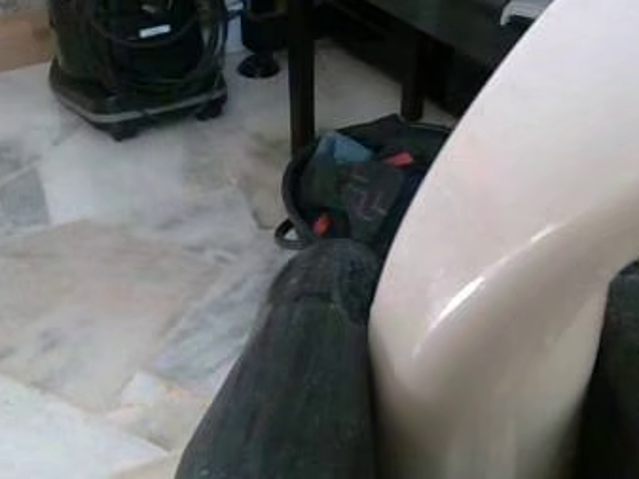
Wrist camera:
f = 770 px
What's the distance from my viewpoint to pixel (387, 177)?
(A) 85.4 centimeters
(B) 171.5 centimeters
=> (A) 85.4 centimeters
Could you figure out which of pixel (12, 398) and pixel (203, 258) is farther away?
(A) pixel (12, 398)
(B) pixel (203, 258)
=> (B) pixel (203, 258)
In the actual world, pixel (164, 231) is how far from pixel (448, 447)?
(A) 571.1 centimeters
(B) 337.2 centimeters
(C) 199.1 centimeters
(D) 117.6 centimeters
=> (D) 117.6 centimeters
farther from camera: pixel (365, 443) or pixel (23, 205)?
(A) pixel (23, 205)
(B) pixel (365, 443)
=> (A) pixel (23, 205)
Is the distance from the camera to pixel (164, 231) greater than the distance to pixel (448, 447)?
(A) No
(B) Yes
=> (B) Yes
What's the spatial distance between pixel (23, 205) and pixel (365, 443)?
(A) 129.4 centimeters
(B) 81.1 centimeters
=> (A) 129.4 centimeters
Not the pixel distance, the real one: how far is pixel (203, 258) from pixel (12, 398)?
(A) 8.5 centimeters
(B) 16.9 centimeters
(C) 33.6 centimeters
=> (C) 33.6 centimeters
